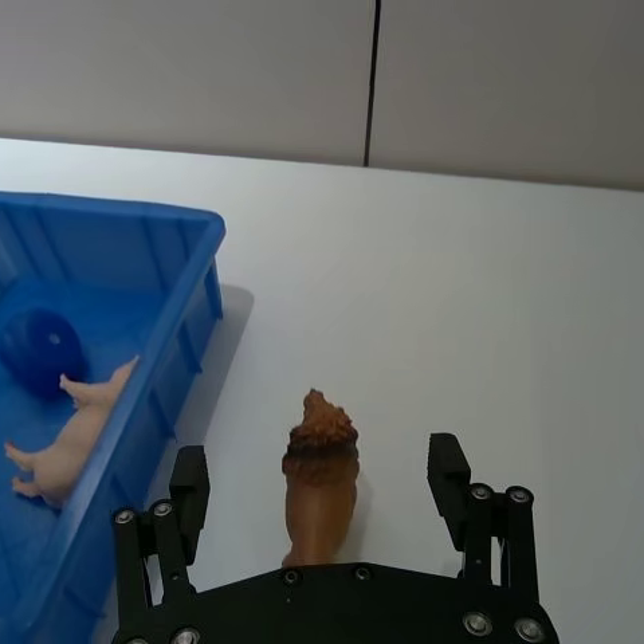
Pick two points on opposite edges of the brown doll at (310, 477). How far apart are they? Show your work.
True span ≈ 3.0 cm
Edge pixels: (286, 477), (356, 477)
Span in the image = 356 - 286 = 70 px
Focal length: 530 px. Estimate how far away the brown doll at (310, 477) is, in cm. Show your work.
Distance = focal length × true span / span in the image = 530 × 3.0 / 70 = 22.7 cm
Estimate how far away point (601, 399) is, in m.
0.312
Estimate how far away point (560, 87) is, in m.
0.410
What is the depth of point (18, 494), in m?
0.272
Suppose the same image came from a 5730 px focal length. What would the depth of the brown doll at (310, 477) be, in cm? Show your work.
Distance = focal length × true span / span in the image = 5730 × 3.0 / 70 = 245.6 cm
